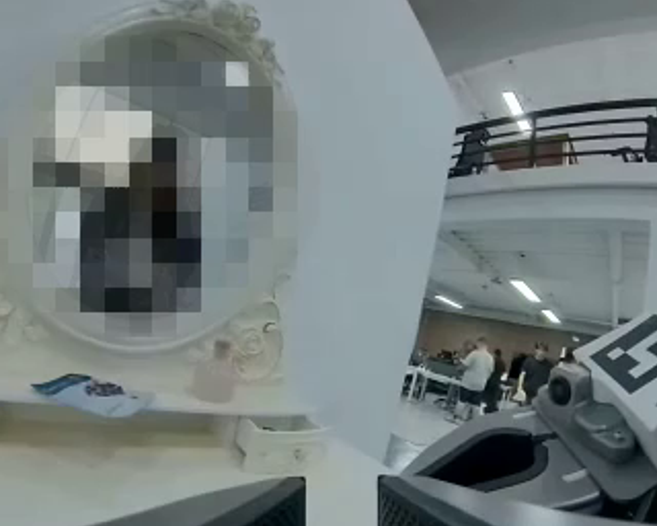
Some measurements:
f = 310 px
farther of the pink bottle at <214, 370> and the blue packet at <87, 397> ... the pink bottle
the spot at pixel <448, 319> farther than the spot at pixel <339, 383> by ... 468.1 cm
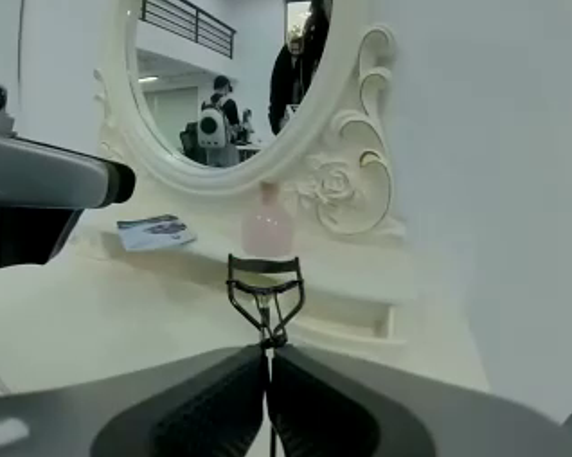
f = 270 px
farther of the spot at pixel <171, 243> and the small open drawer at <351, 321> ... the spot at pixel <171, 243>
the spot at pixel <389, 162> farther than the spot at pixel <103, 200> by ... 25.8 cm
